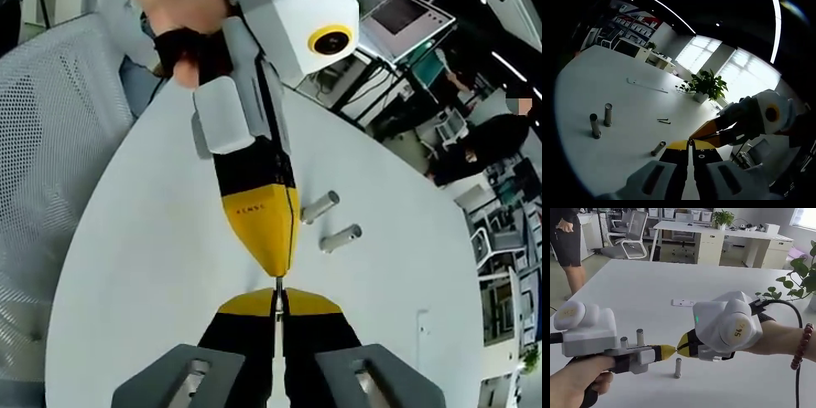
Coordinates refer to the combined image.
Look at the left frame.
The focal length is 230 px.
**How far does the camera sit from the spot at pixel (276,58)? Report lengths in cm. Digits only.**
12.3

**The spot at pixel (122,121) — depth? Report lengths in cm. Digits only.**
25.2

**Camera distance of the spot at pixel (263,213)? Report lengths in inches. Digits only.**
3.9

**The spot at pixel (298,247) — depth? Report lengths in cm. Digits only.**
31.0

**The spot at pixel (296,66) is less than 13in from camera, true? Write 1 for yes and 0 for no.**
1

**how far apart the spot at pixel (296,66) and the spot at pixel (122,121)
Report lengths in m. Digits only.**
0.247

